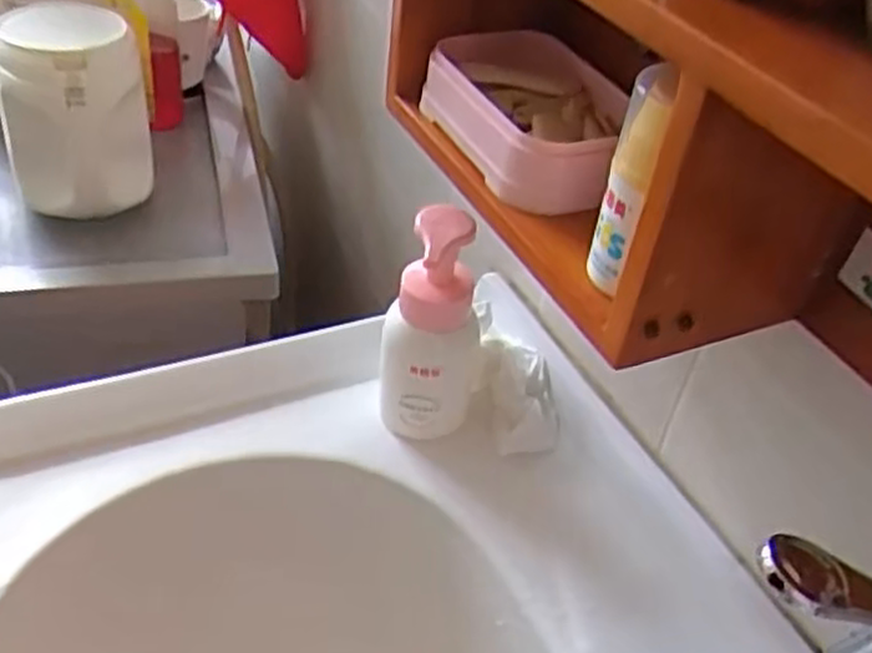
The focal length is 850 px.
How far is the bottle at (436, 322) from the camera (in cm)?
54.6
